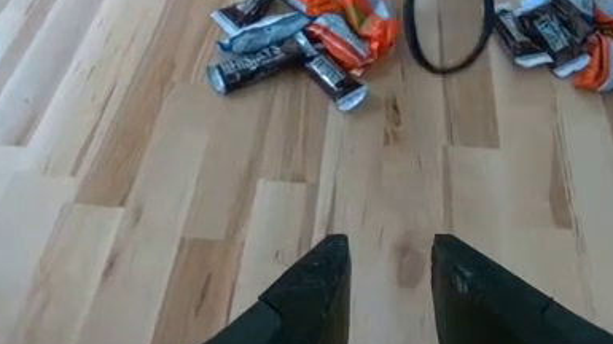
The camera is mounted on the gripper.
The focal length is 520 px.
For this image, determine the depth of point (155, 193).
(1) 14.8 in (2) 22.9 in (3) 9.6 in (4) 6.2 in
(1) 14.8 in
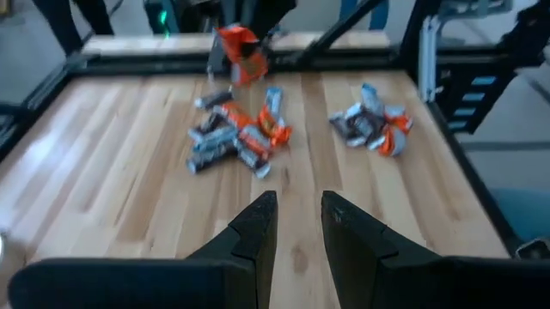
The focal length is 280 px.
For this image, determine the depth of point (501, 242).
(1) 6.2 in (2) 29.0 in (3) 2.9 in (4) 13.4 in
(4) 13.4 in
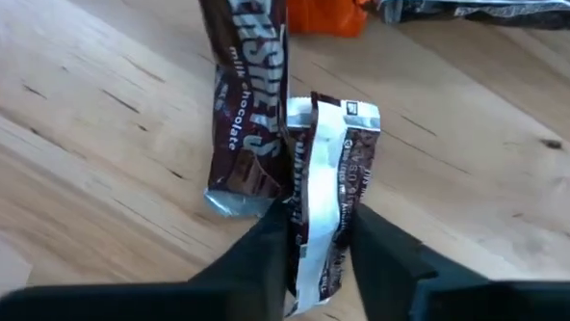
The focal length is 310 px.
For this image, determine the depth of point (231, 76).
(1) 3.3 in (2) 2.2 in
(1) 3.3 in
